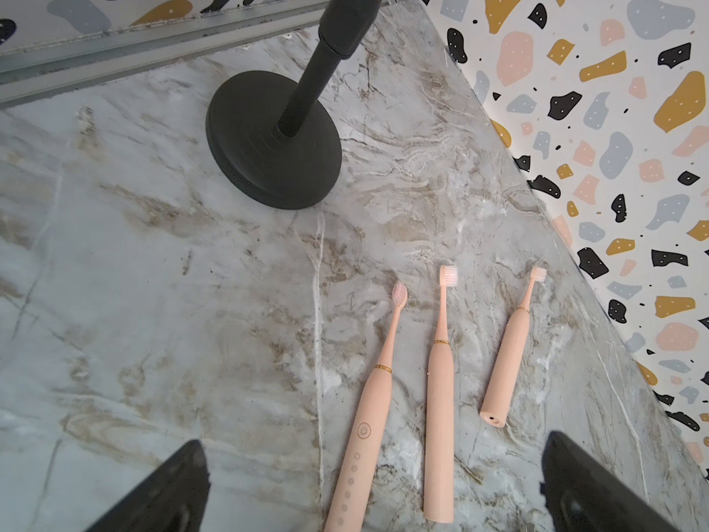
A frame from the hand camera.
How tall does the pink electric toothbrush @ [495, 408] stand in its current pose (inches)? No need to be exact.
About 1 inch

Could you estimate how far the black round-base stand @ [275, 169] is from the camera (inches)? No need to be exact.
About 10 inches

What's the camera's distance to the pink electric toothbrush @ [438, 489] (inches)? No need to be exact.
About 11 inches

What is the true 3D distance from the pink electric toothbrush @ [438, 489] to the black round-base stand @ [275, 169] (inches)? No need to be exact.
About 11 inches

